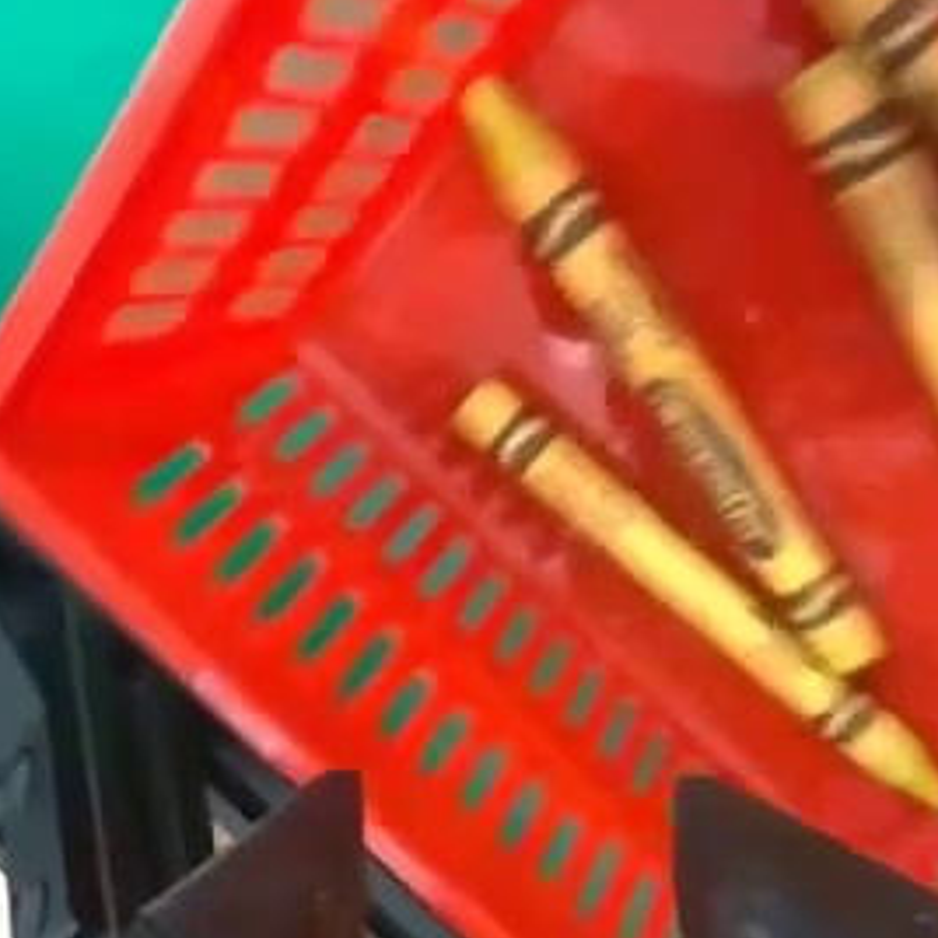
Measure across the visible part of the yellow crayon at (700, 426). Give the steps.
Physical size ≈ 9.2 cm
Edge pixels: (473, 85), (861, 667)
Size in pixels = √((861 - 473)² + (667 - 85)²) = 699 px
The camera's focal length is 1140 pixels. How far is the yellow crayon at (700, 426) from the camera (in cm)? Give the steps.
Distance = focal length × physical size / size in pixels = 1140 × 9.2 / 699 = 15.0 cm
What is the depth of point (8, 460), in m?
0.13
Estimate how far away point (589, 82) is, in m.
0.14
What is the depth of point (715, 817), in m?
0.10
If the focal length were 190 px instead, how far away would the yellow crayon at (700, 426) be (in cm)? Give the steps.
Distance = focal length × physical size / size in pixels = 190 × 9.2 / 699 = 2.5 cm
